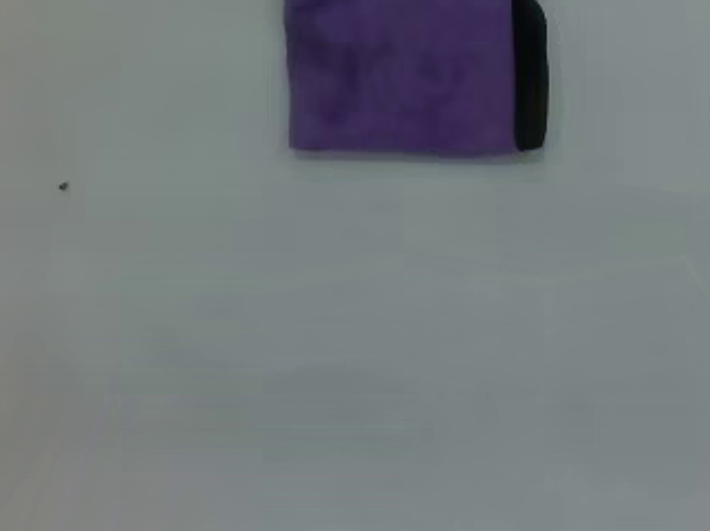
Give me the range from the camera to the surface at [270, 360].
21.0 in.
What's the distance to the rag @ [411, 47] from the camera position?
23.7 in.
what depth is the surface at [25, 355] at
21.4 in.
